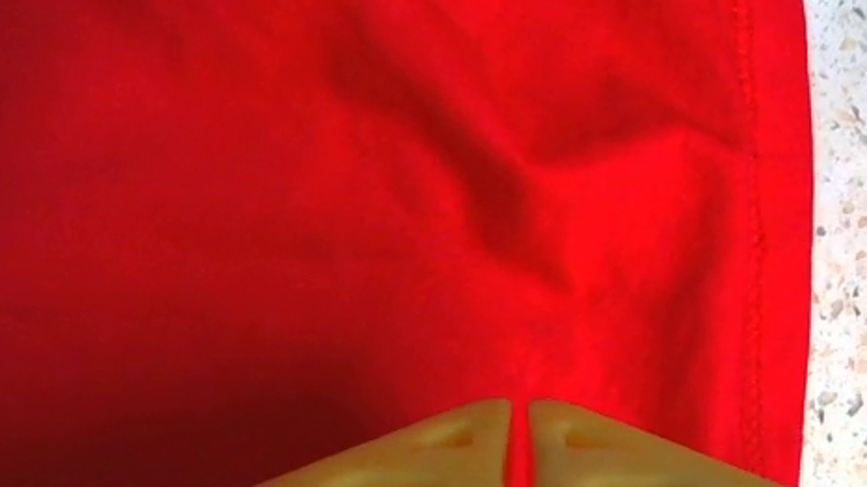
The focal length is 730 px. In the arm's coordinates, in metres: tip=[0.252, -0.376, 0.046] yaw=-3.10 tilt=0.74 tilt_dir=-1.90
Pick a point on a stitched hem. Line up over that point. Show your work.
Stitched hem: at (746, 88)
Where the gripper would land: (466, 412)
Offset right in the image ≈ 0.056 m
Offset up in the image ≈ 0.061 m
Image right, in the arm's axes = (cos(yaw), sin(yaw)) = (cos(-3.10), sin(-3.10)) = (-0.999, -0.042)
Image up, in the arm's axes = (-sin(yaw), cos(yaw)) = (0.042, -0.999)
Move = offset right × image right + offset up × image up = 0.056 × (-0.999, -0.042) + 0.061 × (0.042, -0.999) = (-0.053, -0.063) m
New position = tip + move = (0.252, -0.376) + (-0.053, -0.063) = (0.199, -0.439) m
Distance to move = √((-0.053)² + (-0.063)²) = 0.082 m
Lined up before the move (within 0.02 m)? 0.082 ≥ 0.02, so no
